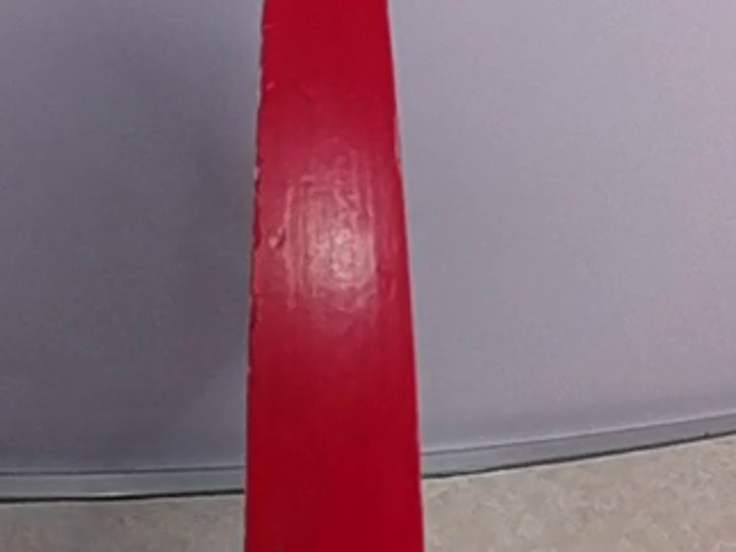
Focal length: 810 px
depth margin pixel (579,103) over pixel (169,30):
8.6 centimeters
pixel (352,514) camera depth:
8.6 centimeters
measured depth of pixel (35,144):
41.0 centimeters
estimated depth of pixel (536,188):
51.0 centimeters
line length pixel (579,103) to pixel (169,30):
24.8 centimeters
